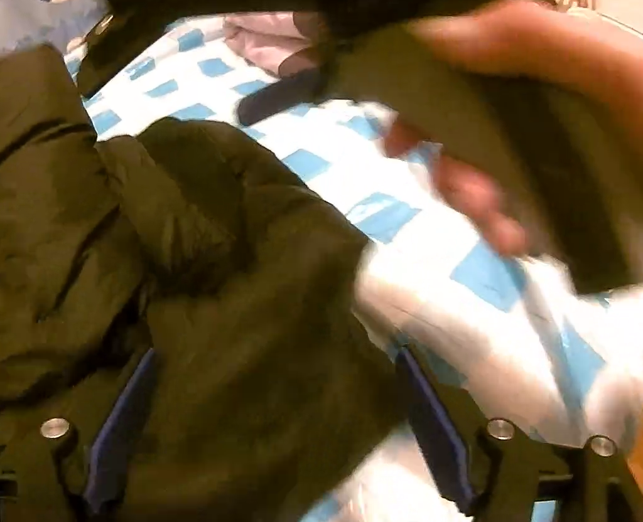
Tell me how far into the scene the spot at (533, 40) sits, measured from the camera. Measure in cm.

7.8 cm

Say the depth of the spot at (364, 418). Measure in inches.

7.9 in

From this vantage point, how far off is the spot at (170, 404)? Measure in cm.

16.8 cm

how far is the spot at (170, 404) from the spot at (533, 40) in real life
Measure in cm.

20.1 cm

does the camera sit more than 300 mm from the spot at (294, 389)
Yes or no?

No

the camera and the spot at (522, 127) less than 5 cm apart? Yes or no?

No

